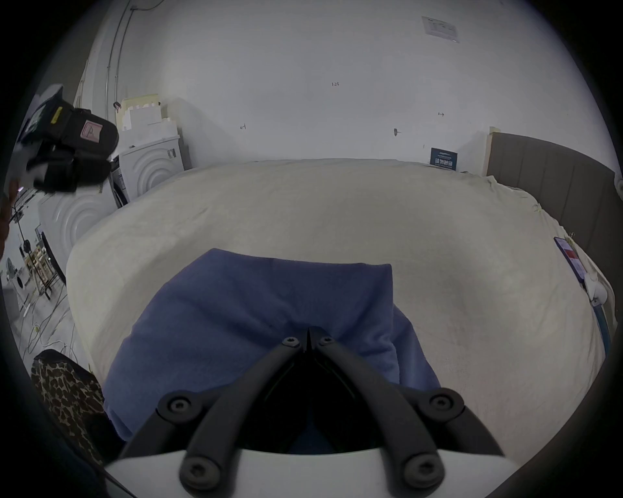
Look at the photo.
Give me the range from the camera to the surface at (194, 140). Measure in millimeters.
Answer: 1156 millimeters
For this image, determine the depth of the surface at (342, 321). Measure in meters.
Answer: 0.12 meters
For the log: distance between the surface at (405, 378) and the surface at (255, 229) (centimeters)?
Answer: 27 centimeters
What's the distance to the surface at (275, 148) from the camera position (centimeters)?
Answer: 107 centimeters
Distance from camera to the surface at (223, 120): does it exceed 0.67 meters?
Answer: Yes
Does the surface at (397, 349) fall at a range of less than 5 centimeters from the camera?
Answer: No
